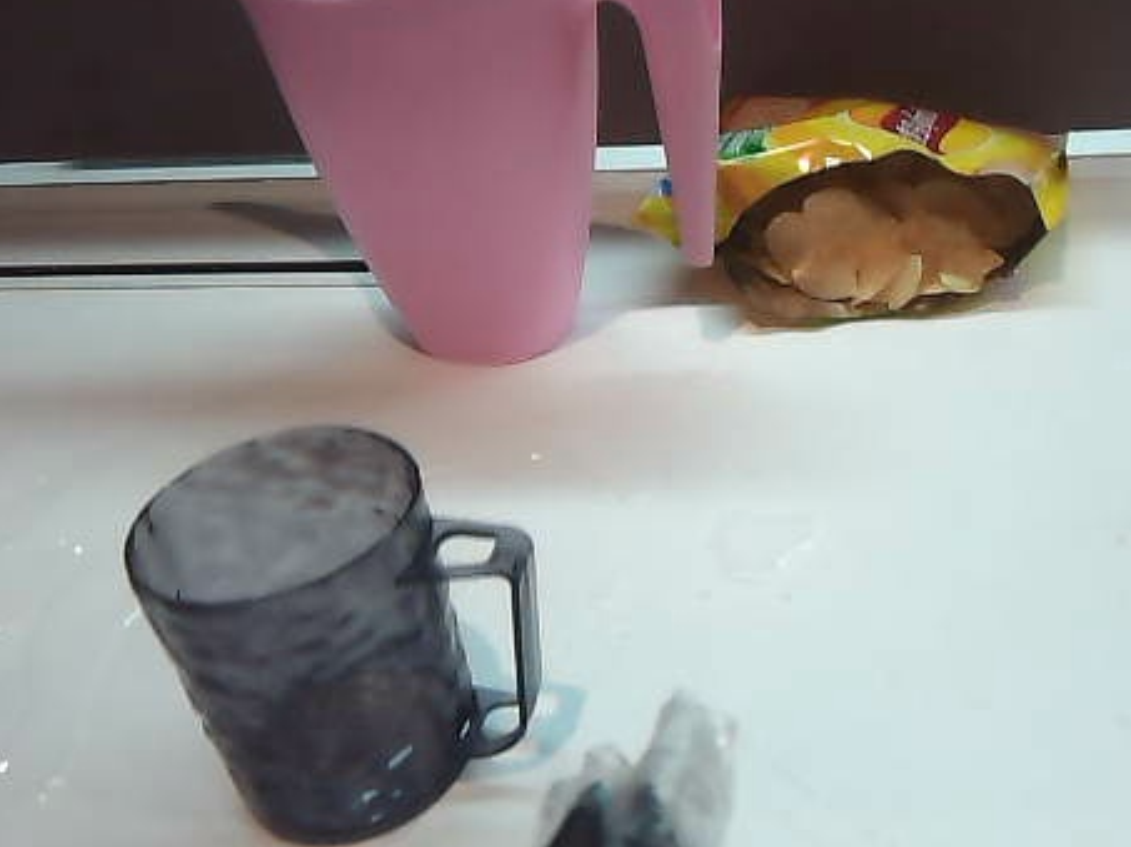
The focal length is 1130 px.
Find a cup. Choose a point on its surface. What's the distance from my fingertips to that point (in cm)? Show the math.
Where the fingertips would meet: pixel (619, 808), depth ≈ 9.6 cm
Cup: pixel (288, 570), depth ≈ 30.7 cm
Ahead = object depth - fingertip depth = 30.7 - 9.6 = 21.1 cm
Right of the fingertips ≈ -10.9 cm
Down from the fingertips ≈ 1.8 cm
Total distance = √(ahead² + right² + down²) = √(21.1² + (-10.9)² + 1.8²) = 23.8 cm
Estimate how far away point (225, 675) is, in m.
0.30
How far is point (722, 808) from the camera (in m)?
0.33
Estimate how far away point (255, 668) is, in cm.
30.0
